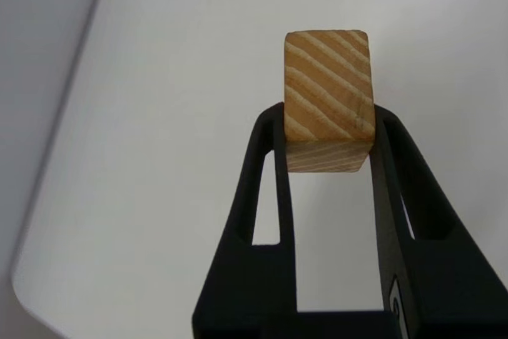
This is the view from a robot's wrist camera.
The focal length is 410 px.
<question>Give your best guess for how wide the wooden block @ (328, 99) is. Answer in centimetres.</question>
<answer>Measured across, the wooden block @ (328, 99) comes to 2.5cm.</answer>
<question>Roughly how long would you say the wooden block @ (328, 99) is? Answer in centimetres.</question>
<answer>The true length of the wooden block @ (328, 99), not its pixel size, is 4.5cm.</answer>
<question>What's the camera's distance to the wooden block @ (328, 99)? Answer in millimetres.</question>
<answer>The distance between the lens and the wooden block @ (328, 99) is 113mm.</answer>
